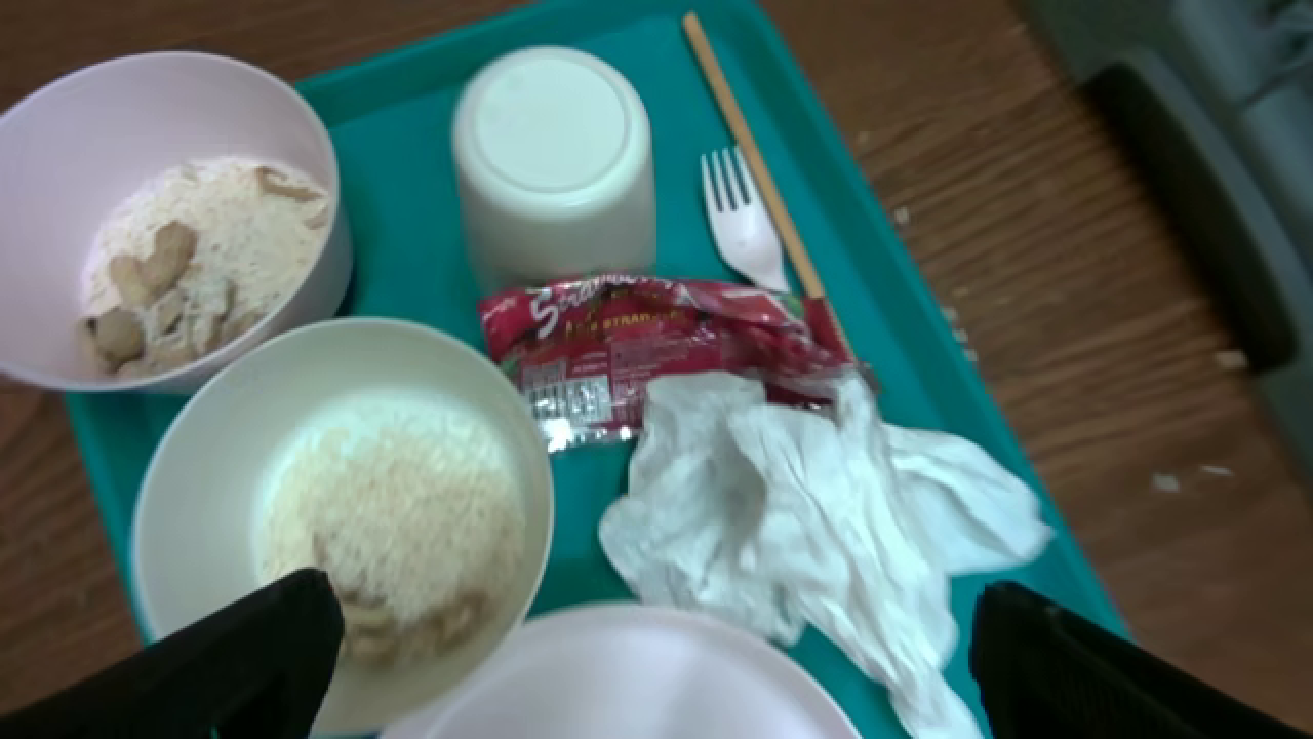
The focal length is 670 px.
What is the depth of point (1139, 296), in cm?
29.7
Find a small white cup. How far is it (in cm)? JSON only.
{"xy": [554, 130], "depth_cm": 19.2}
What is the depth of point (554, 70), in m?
0.193
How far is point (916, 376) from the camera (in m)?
0.272
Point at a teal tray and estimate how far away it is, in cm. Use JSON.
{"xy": [384, 101], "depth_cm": 27.8}
